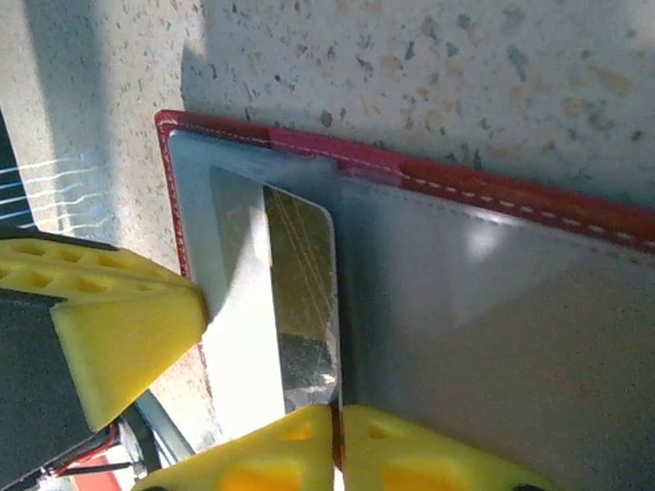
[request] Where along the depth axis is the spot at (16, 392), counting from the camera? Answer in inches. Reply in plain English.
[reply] The spot at (16, 392) sits about 4.8 in away.
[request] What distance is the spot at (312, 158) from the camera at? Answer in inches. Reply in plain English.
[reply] 4.0 in or so.
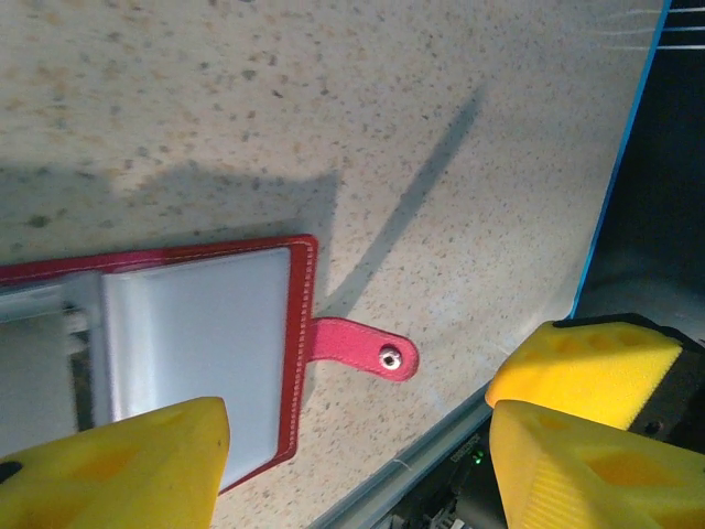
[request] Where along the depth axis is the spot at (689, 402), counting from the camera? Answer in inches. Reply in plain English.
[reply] The spot at (689, 402) sits about 5.8 in away.
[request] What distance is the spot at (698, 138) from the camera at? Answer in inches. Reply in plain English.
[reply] 18.8 in or so.
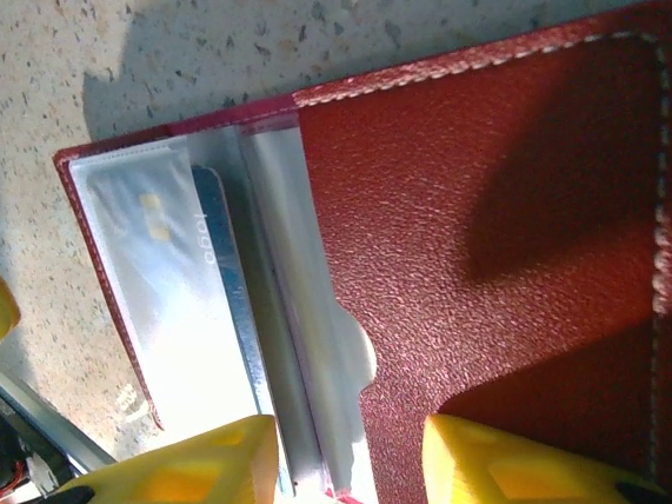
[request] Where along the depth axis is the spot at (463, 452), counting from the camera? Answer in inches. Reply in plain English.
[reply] The spot at (463, 452) sits about 2.8 in away.
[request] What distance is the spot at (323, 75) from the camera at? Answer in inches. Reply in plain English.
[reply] 3.3 in or so.
